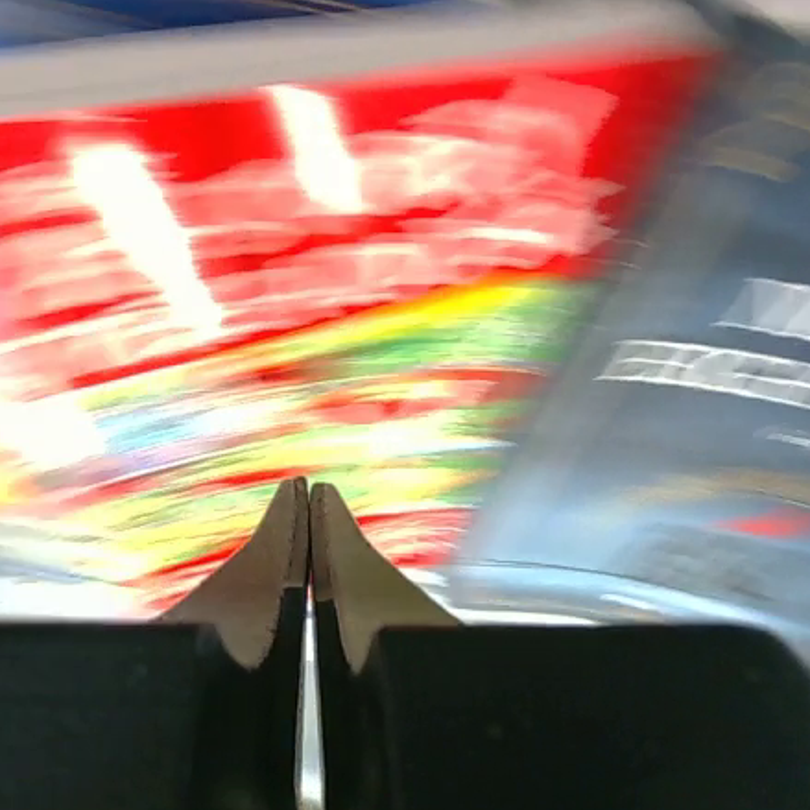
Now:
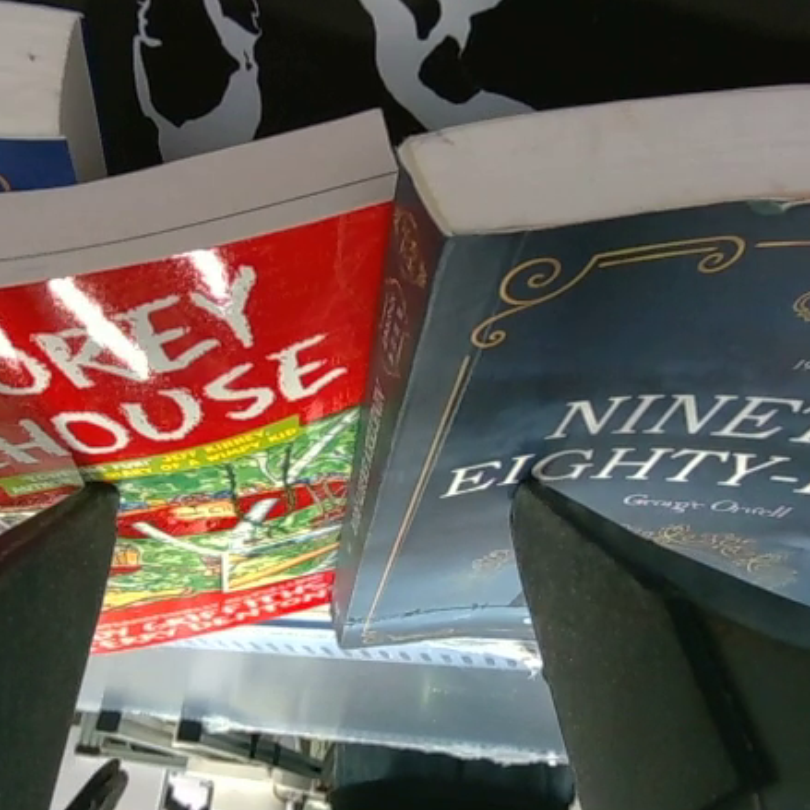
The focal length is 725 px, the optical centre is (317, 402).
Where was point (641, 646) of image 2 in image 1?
on the gripper
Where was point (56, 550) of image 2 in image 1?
on the gripper
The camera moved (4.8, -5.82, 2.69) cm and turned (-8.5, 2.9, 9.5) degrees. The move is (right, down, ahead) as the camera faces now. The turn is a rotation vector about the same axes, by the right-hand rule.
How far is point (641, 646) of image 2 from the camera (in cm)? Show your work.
Same point in image 1: it moves with the camera, so can't triangulate
Depth ≈ 8.9 cm
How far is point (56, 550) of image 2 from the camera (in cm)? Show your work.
Same point in image 1: it moves with the camera, so can't triangulate
Depth ≈ 11.6 cm
